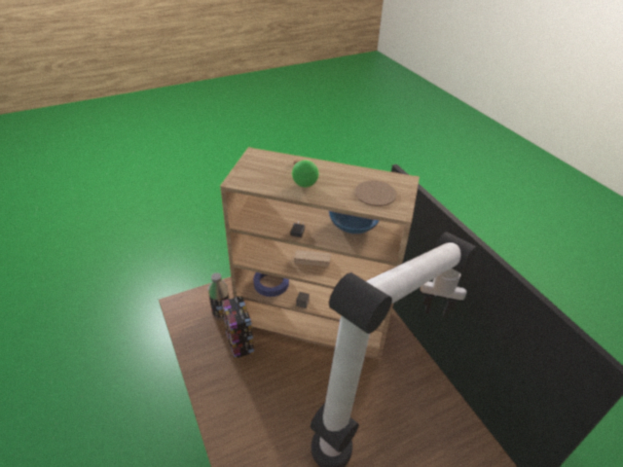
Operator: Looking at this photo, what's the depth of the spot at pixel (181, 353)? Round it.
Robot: 1.4 meters
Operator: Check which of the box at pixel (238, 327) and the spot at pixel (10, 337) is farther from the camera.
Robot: The spot at pixel (10, 337)
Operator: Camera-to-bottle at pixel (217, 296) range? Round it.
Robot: 1.4 meters
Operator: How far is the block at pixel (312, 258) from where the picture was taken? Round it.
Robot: 1.3 meters
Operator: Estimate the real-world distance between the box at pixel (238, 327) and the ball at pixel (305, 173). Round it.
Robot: 0.5 meters
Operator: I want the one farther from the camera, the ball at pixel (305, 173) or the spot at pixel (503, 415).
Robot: The spot at pixel (503, 415)
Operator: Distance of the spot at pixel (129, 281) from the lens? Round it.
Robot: 2.5 meters
